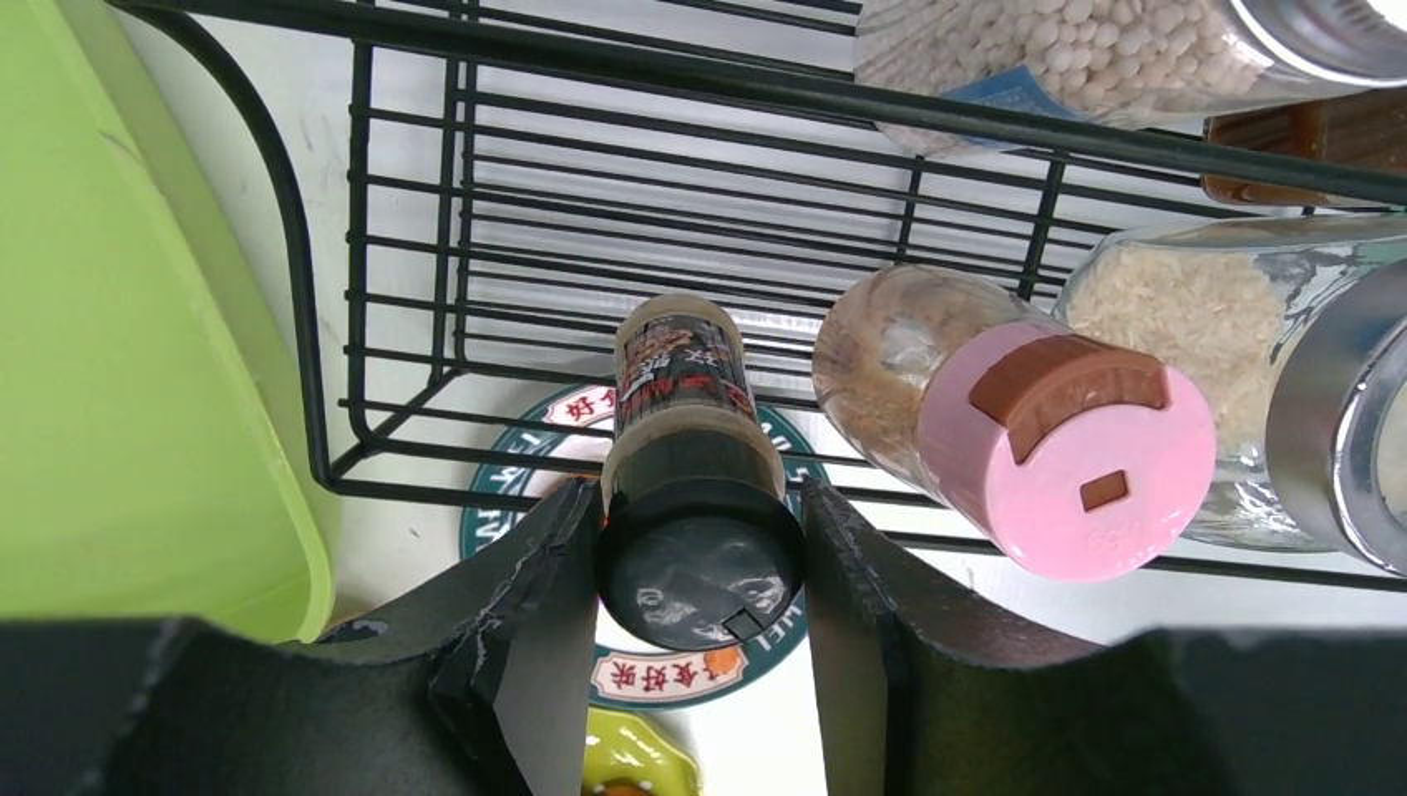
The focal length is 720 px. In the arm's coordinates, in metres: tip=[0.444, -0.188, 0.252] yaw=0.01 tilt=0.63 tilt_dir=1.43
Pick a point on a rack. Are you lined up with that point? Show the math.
Rack: pixel (642, 165)
Going straight down, the gripper lands at: (705, 494)
Error right in the image ≈ -0.009 m
Error up in the image ≈ 0.080 m
Image right, in the arm's axes = (cos(yaw), sin(yaw)) = (cos(0.01), sin(0.01)) = (1.000, 0.010)
Image up, in the arm's axes = (-sin(yaw), cos(yaw)) = (-0.010, 1.000)
Move = error right · image right + error up · image up = -0.009 · (1.000, 0.010) + 0.080 · (-0.010, 1.000) = (-0.010, 0.080) m
Target = tip + move = (0.444, -0.188) + (-0.010, 0.080) = (0.434, -0.108) m
Length of the move = √((-0.010)² + 0.080²) = 0.081 m
Lined up (within 0.02 m)? 0.081 ≥ 0.02, so no
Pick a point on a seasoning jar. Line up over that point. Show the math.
Seasoning jar: pixel (1037, 423)
Going straight down, the gripper lands at: (705, 494)
Error right in the image ≈ 0.060 m
Error up in the image ≈ 0.018 m
Image right, in the arm's axes = (cos(yaw), sin(yaw)) = (cos(0.01), sin(0.01)) = (1.000, 0.010)
Image up, in the arm's axes = (-sin(yaw), cos(yaw)) = (-0.010, 1.000)
Move = error right · image right + error up · image up = 0.060 · (1.000, 0.010) + 0.018 · (-0.010, 1.000) = (0.060, 0.019) m
Target = tip + move = (0.444, -0.188) + (0.060, 0.019) = (0.504, -0.169) m
Length of the move = √(0.060² + 0.019²) = 0.063 m
Already lined up (within 0.02 m)? 0.063 ≥ 0.02, so no
